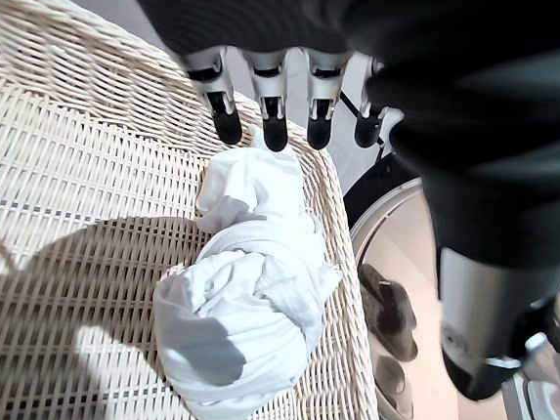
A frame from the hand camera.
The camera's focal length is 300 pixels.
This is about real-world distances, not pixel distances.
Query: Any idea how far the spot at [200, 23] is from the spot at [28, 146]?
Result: 21.0 centimeters
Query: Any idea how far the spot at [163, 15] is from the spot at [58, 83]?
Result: 21.1 centimeters
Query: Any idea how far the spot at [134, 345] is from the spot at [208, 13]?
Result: 21.0 centimeters
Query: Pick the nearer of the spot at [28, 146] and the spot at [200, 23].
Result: the spot at [200, 23]
